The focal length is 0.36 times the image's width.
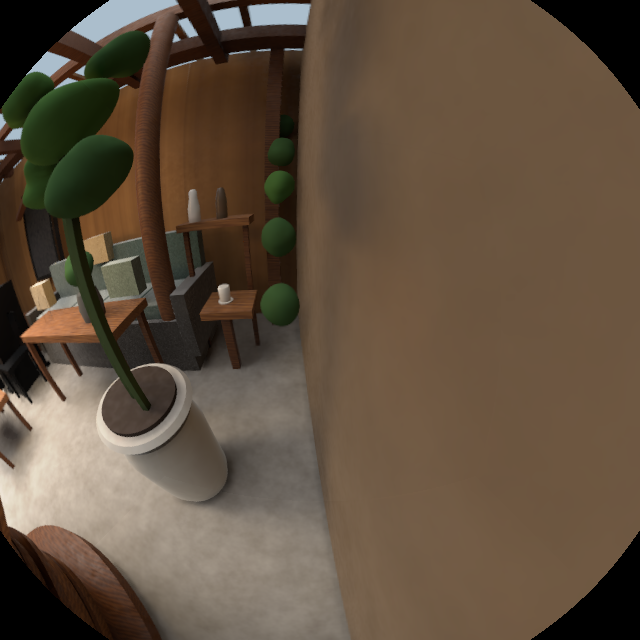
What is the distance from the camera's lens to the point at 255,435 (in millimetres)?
1301

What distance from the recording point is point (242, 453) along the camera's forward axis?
1.178m

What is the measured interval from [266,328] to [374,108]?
89.80 inches

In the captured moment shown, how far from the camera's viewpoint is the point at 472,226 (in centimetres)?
10.3

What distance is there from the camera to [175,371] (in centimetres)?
82.7

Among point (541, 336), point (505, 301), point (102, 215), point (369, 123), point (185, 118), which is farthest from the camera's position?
point (102, 215)

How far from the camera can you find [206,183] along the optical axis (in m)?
1.789

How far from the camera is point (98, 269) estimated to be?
1.633 m

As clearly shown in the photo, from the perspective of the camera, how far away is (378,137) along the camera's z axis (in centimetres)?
19.7

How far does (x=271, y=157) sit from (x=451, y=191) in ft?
6.142

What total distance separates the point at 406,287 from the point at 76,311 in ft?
7.068

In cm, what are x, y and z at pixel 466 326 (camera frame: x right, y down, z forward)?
(8.7, 0.4, 11.7)

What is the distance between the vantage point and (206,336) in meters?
1.809

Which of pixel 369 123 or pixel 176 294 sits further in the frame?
pixel 176 294

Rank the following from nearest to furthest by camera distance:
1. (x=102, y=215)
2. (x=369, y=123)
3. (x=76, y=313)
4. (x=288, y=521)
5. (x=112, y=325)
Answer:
(x=369, y=123) < (x=288, y=521) < (x=112, y=325) < (x=76, y=313) < (x=102, y=215)

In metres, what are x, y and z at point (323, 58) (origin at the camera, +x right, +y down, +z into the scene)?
(0.011, -0.826, 0.387)

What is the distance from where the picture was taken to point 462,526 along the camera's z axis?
90 millimetres

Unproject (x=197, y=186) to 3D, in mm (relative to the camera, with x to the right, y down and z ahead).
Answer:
(-1205, -1313, 1784)

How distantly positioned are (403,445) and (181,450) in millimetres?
853

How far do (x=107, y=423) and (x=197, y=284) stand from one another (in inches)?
51.42

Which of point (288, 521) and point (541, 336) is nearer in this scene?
point (541, 336)
